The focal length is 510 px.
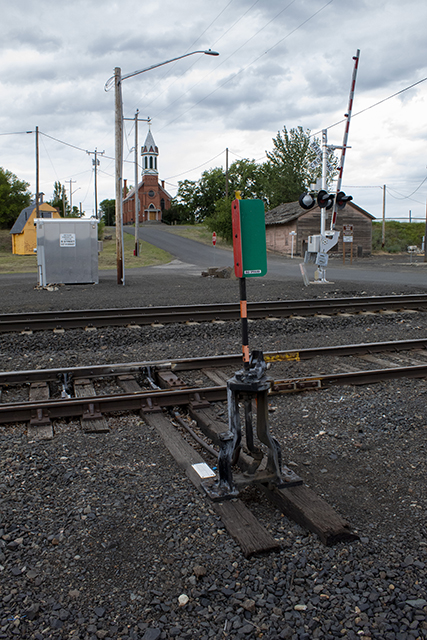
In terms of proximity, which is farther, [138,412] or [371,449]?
[138,412]

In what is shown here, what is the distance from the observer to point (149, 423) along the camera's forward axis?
499cm

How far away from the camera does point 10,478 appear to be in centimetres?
373

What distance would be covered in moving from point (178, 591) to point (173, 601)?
3.0 inches

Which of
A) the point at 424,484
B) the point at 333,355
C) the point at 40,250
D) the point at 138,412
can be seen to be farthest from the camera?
the point at 40,250

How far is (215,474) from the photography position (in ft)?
12.4

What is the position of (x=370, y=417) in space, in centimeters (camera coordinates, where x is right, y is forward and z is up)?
(160, 518, -99)

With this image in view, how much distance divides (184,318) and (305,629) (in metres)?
8.53

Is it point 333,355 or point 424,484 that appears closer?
point 424,484

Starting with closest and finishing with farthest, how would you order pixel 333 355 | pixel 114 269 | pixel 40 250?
pixel 333 355 < pixel 40 250 < pixel 114 269

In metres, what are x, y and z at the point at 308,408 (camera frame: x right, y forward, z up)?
(1.02, 5.47, -0.95)

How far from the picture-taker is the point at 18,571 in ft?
8.91

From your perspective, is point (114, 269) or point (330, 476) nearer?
point (330, 476)

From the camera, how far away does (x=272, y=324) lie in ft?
34.0

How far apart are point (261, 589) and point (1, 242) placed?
63909 millimetres

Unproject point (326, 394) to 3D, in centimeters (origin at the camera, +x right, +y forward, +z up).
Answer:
(132, 596, -87)

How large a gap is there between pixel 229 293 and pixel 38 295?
19.4 ft

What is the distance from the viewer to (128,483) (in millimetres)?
3713

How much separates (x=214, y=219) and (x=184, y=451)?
50.2 m

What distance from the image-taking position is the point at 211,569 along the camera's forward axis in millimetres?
2760

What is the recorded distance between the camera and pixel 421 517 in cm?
328

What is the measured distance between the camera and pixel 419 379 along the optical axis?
6.59 metres

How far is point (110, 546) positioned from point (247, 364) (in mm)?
1510
